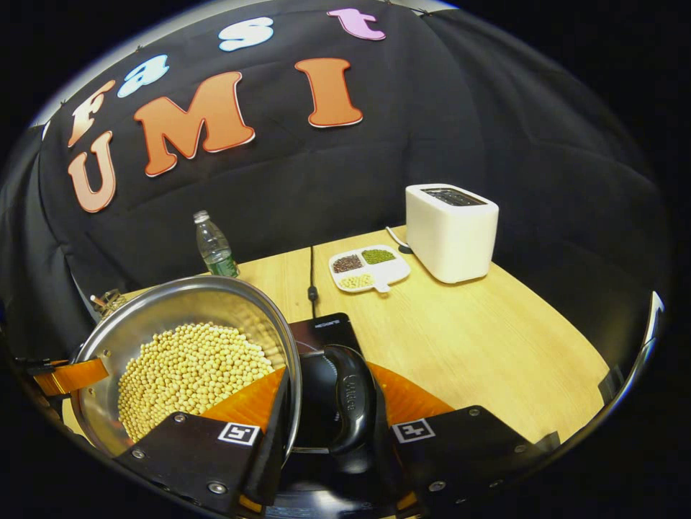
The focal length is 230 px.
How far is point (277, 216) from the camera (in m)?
0.667
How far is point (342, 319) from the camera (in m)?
0.303
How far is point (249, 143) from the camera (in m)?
0.528
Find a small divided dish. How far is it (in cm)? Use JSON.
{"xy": [389, 271], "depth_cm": 44.6}
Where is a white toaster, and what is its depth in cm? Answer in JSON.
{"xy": [450, 215], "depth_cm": 30.5}
